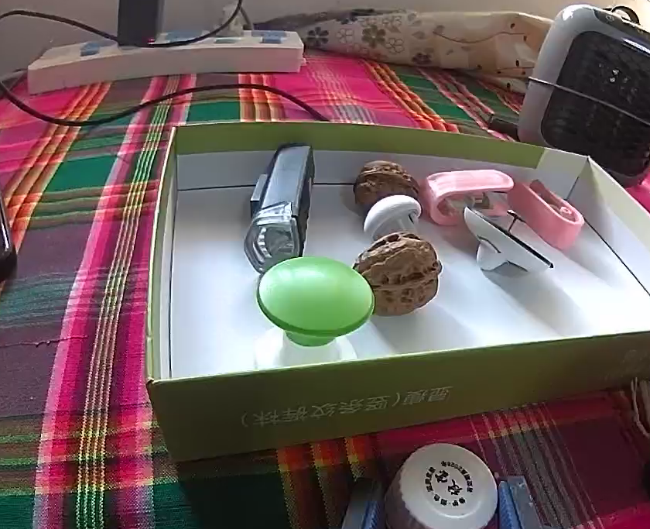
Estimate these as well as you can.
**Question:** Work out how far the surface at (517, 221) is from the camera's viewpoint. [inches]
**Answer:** 9.8 inches

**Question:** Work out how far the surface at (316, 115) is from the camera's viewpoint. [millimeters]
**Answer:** 318 millimeters

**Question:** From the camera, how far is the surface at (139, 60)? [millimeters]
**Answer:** 372 millimeters

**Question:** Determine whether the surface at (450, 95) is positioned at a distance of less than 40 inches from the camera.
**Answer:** yes

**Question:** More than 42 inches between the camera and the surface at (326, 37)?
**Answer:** no

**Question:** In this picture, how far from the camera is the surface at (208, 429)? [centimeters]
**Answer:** 11.5 centimeters

